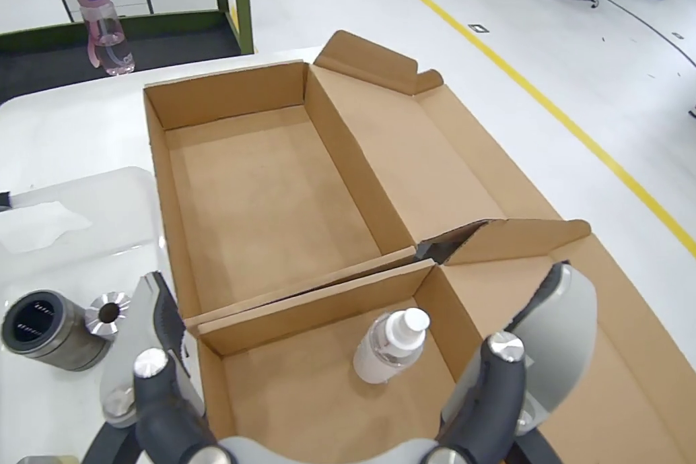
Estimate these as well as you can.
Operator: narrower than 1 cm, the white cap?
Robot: no
